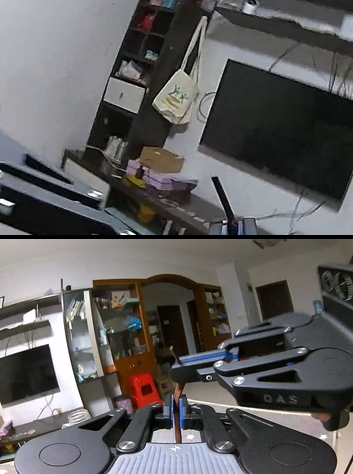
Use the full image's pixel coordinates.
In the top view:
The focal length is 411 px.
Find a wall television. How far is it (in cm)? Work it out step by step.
Pixel: (285, 133)
Edge pixels: (268, 178), (303, 83)
Apparent span = sqrt((303 - 268)^2 + (178 - 83)^2) = 101 px
Physical span: about 64.3 cm
Depth = focal length * physical span / apparent span = 411 * 64.3 / 101 = 261.7 cm
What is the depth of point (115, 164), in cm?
275.5
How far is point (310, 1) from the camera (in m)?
2.569
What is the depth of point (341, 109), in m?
2.452
